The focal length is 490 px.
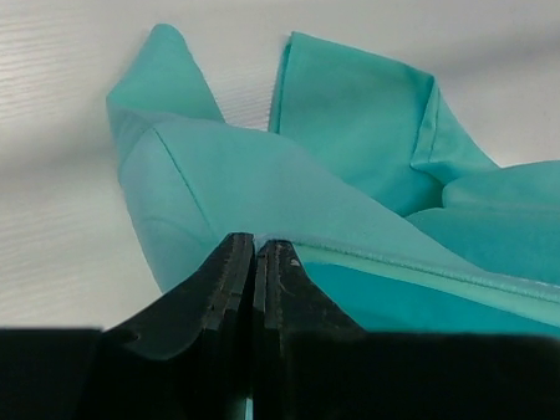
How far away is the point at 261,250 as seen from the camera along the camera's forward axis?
0.130m

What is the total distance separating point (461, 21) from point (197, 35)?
0.238 meters

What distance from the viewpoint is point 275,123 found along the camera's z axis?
0.346 metres

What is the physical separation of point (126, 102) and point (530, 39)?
14.94 inches

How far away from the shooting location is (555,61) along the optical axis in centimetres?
47.1

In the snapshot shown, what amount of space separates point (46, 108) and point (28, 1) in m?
0.062

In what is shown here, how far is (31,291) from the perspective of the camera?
0.289m

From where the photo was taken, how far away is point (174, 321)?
8.1cm

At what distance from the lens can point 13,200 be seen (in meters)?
0.280

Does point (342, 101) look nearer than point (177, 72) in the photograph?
No

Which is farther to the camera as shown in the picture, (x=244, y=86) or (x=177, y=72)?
(x=244, y=86)

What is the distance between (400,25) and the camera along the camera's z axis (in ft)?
1.271

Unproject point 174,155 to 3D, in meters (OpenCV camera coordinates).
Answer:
(-0.051, -0.027, 0.237)

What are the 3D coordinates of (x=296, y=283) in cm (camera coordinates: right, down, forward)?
(0.3, 1.5, 10.1)

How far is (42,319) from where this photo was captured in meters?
0.293

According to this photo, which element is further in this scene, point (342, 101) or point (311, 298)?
point (342, 101)
